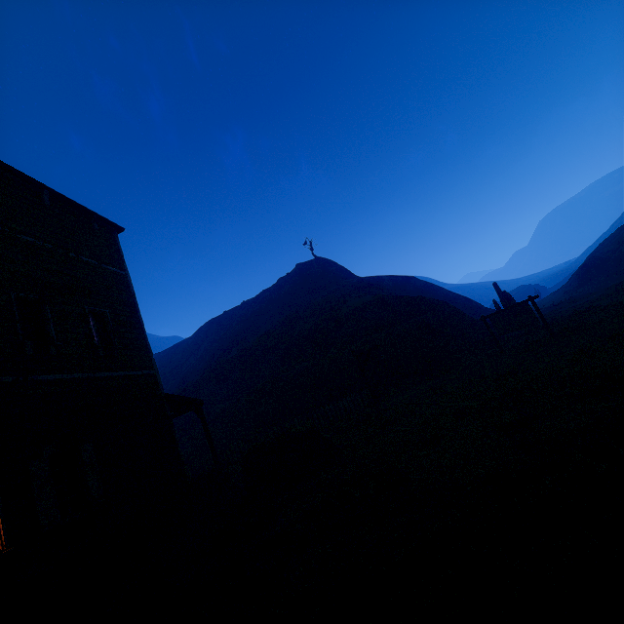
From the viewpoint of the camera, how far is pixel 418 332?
21.0 m

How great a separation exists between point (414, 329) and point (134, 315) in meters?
16.8

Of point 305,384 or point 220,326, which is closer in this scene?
point 305,384

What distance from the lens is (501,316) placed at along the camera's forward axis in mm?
16594

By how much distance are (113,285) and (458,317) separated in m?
21.8

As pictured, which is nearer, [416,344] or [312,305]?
[416,344]

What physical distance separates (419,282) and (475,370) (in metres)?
30.5

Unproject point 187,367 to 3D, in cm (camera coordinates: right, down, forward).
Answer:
(-1993, 883, 5003)

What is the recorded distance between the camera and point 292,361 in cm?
2625

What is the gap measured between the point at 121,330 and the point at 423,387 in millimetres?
13075

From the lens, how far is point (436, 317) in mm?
22922

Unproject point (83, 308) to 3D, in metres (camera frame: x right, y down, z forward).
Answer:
(-6.84, -0.10, 9.33)

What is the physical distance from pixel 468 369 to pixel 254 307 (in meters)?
37.3

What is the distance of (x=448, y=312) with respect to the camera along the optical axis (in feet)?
77.4

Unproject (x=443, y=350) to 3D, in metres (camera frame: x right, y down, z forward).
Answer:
(8.40, 2.47, 19.98)

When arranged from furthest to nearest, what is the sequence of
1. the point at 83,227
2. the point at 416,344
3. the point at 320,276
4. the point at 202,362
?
the point at 320,276, the point at 202,362, the point at 416,344, the point at 83,227

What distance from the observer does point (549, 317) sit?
24.3 m

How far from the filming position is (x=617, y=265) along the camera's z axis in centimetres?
3362

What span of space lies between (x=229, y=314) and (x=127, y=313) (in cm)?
4560

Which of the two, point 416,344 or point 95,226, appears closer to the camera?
point 95,226

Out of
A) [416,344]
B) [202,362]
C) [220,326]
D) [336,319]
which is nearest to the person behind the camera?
[416,344]

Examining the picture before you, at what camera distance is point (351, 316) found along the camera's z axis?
2542 cm

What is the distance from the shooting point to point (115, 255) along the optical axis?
11836 millimetres
